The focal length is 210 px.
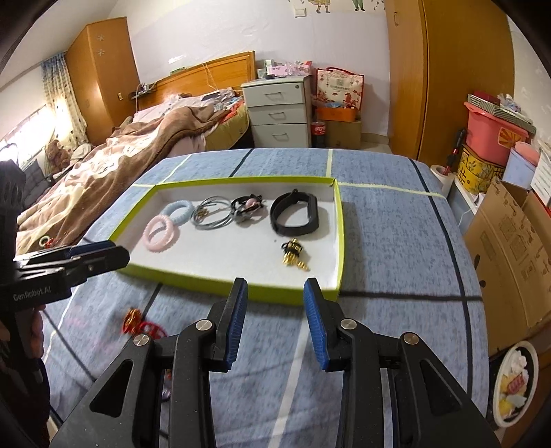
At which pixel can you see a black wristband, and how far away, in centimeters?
(293, 227), 21.4 centimeters

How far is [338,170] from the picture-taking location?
0.31 meters

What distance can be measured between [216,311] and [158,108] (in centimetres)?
210.0

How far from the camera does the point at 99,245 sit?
0.525 ft

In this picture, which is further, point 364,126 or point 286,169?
point 364,126

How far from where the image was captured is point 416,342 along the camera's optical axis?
60 millimetres

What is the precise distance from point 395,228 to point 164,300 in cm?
25.8

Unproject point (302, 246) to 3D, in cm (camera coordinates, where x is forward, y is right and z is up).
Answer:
(21.3, 2.8, -1.4)

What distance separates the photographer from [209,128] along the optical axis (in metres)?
1.00

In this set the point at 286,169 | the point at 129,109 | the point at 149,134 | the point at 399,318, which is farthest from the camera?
the point at 129,109

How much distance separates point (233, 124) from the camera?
1147 mm

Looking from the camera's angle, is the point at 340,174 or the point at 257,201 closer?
the point at 257,201

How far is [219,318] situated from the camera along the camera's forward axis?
0.08 meters

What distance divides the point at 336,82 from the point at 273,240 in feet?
4.88

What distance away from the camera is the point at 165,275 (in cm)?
17.6

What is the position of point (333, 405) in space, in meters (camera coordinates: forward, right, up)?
(0.106, 0.042, -0.120)

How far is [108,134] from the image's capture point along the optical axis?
1.58 metres

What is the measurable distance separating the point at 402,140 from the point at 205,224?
4.164 feet

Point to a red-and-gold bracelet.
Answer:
[143,327]

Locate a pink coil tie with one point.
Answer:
(146, 236)

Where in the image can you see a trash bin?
(515,379)
